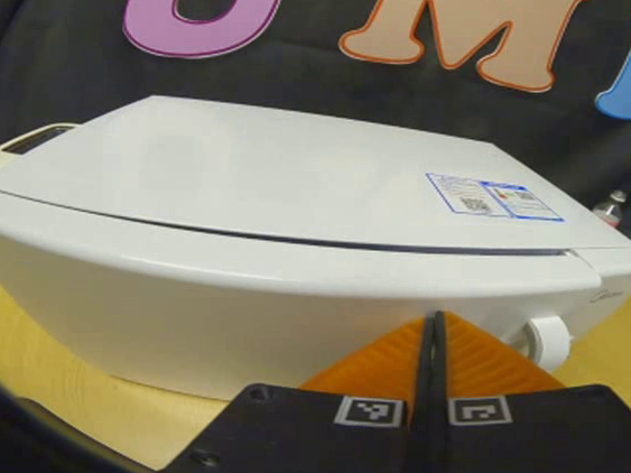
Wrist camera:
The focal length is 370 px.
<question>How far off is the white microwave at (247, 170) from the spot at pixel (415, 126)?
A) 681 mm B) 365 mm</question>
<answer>B</answer>
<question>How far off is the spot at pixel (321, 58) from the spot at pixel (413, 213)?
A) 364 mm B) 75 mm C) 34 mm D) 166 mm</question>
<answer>A</answer>
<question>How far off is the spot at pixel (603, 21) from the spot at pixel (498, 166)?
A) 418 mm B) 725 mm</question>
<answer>A</answer>
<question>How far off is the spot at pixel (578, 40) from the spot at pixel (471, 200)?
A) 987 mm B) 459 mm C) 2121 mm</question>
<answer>B</answer>
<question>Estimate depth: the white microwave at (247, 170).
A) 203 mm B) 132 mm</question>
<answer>A</answer>
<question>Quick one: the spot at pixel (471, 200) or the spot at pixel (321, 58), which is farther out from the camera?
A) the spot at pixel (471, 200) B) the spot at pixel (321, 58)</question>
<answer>B</answer>
